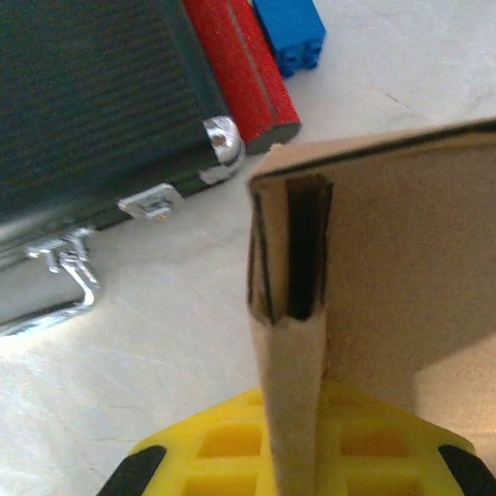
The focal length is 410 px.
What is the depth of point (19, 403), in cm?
22.2
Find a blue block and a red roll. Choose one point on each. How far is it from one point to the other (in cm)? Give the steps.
Blue block: at (293, 28), depth ≈ 22.8 cm
Red roll: at (236, 47), depth ≈ 21.5 cm
Gap in the image plane ≈ 3.5 cm
Depth gap = 22.8 - 21.5 = 1.3 cm
Distance = sqrt(gap in the image plane^2 + depth gap^2) = sqrt(3.5^2 + 1.3^2) = 3.7 cm
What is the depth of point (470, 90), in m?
0.269
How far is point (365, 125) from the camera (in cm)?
25.9
